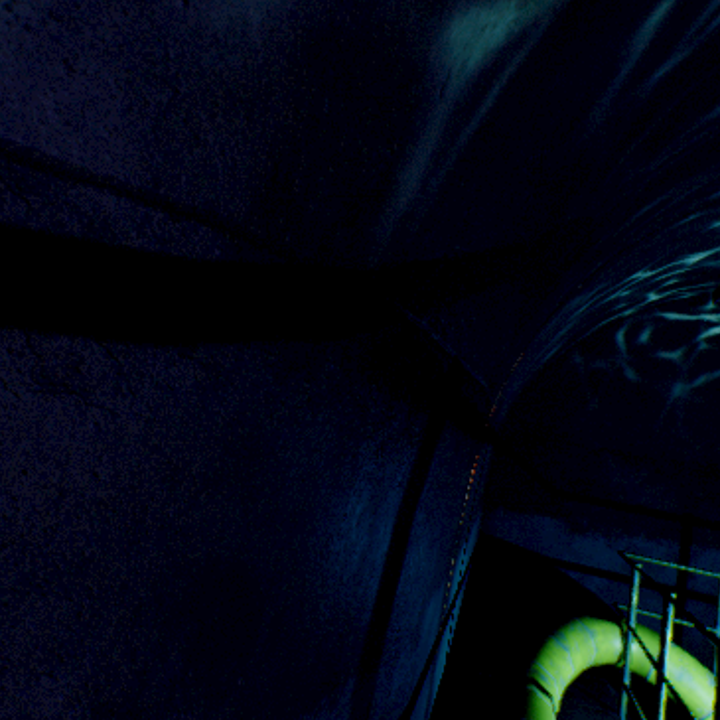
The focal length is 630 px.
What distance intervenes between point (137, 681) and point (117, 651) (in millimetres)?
71

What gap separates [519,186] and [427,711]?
127 inches

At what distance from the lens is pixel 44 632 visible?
0.85 metres

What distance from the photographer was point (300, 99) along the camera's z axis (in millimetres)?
924

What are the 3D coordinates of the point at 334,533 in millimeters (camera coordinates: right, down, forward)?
(-62, 370, 1394)

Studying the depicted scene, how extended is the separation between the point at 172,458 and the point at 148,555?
149 mm

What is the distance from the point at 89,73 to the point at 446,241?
0.88 metres

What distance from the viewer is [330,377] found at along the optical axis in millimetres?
1195

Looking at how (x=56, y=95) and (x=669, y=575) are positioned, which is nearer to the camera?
(x=56, y=95)

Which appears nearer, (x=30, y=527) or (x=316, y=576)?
(x=30, y=527)

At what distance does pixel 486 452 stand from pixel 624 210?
8.49 ft

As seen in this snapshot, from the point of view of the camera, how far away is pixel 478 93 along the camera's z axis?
3.95ft

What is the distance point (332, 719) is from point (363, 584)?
320 millimetres

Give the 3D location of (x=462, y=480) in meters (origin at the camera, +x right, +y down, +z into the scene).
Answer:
(0.49, 0.59, 3.26)

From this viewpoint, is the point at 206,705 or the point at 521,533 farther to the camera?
the point at 521,533

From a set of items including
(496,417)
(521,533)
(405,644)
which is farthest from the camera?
(521,533)

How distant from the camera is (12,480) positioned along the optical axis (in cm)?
80

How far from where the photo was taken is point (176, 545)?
0.99 metres

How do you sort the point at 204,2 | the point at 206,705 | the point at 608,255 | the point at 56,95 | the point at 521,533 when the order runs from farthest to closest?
the point at 521,533 → the point at 608,255 → the point at 206,705 → the point at 204,2 → the point at 56,95

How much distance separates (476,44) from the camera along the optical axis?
1115 mm

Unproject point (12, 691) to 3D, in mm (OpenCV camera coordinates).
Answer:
(-466, 440, 834)

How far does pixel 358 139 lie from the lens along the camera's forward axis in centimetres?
104

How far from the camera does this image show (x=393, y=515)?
1.81m
